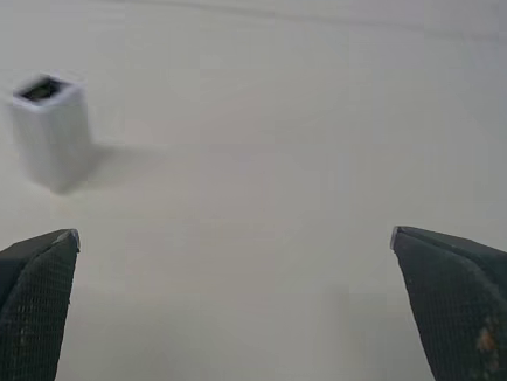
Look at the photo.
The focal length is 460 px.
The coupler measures 2.5 centimetres across.
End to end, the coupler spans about 3.7 centimetres.
